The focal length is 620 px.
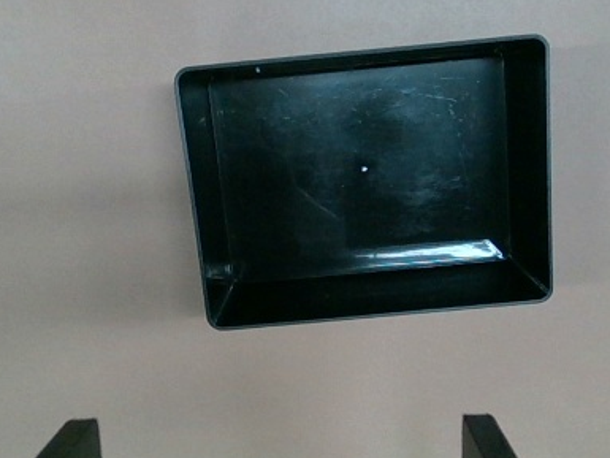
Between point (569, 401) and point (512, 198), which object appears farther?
point (569, 401)

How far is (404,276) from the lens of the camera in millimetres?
647

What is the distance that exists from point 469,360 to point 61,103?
1.702 feet

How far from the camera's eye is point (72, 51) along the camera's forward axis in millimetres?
618

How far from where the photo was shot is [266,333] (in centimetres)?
68.8

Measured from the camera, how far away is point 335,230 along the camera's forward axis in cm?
65.7

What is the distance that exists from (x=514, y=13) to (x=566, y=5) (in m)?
0.052

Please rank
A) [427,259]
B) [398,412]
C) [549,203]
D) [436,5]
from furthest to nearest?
[398,412], [427,259], [436,5], [549,203]

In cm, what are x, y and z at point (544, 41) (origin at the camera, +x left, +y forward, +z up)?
(-20.2, 50.4, 15.8)

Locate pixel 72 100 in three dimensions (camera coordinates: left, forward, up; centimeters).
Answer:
(23.9, 63.1, 13.2)

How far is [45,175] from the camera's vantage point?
0.651 meters

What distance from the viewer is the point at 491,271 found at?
63.6cm

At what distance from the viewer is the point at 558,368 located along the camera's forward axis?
685 millimetres

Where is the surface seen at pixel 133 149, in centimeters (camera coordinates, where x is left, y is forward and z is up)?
(17.8, 64.2, 8.3)

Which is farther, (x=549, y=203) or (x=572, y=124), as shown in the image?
(x=572, y=124)

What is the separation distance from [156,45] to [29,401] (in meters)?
0.430

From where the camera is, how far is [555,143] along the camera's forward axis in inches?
24.56

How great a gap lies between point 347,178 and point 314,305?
13.6 centimetres

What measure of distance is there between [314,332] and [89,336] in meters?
0.251

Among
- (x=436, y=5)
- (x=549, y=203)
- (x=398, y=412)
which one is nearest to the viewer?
(x=549, y=203)

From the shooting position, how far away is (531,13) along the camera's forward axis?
0.592m

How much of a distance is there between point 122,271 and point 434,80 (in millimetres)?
389

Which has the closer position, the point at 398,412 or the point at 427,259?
the point at 427,259
